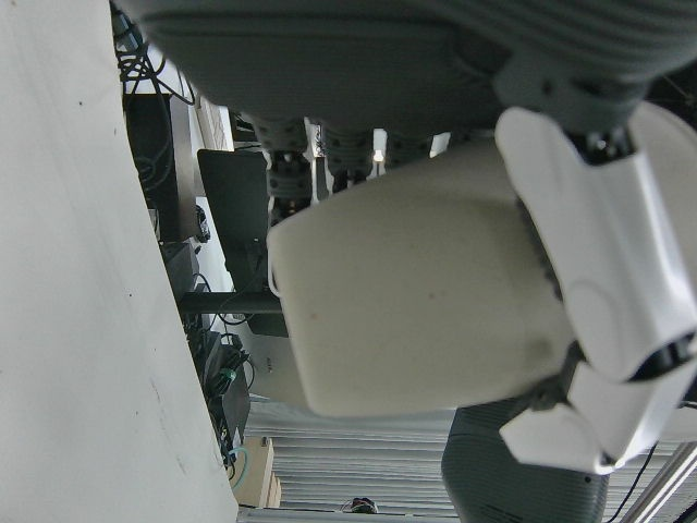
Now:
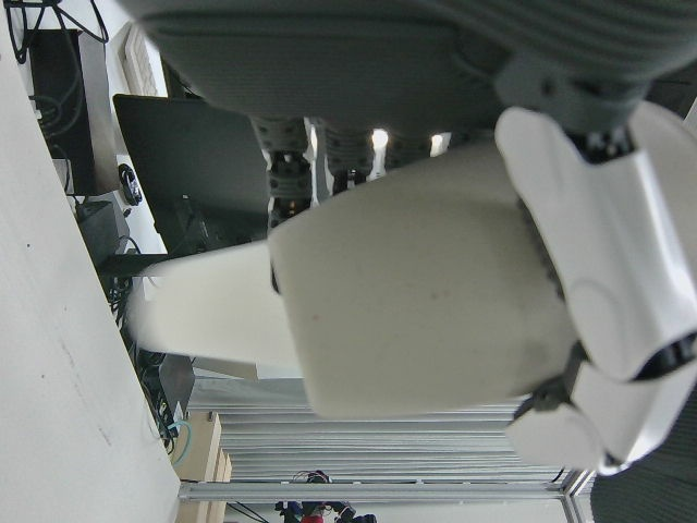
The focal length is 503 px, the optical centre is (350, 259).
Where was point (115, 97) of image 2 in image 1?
[199, 152]
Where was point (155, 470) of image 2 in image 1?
[219, 496]
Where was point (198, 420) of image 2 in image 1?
[254, 445]
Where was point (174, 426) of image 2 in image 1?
[233, 452]
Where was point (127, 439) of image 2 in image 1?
[198, 467]
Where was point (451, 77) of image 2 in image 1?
on the gripper
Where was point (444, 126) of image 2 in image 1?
on the gripper
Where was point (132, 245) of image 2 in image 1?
[201, 281]
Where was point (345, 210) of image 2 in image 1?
moved
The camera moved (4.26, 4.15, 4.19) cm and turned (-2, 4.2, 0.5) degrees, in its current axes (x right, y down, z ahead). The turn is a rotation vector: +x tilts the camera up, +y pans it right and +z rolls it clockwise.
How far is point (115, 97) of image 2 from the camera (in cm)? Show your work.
In image 1: (199, 152)
Lens distortion: small
Corrected for the turn = (199, 152) rotated by (2, -4.2, -0.5) degrees = (155, 132)
Shift in x = 155 - 115 = 40 px
Pixels from centre = 155 - 350 = -195 px
Depth = (focal length · move right - pixels from centre · move ahead) / shift = (503 · 4.26 - (-195) · 4.19) / 40 = (2142.78 - (-817.05)) / 40 = 2959.83 / 40 = 74.0 cm
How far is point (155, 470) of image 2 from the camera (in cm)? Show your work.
In image 1: (219, 496)
Lens distortion: small
Corrected for the turn = (219, 496) rotated by (2, -4.2, -0.5) degrees = (183, 481)
Shift in x = 183 - 155 = 28 px
Pixels from centre = 183 - 350 = -167 px
Depth = (focal length · move right - pixels from centre · move ahead) / shift = (503 · 4.26 - (-167) · 4.19) / 28 = (2142.78 - (-699.73)) / 28 = 2842.51 / 28 = 101.5 cm
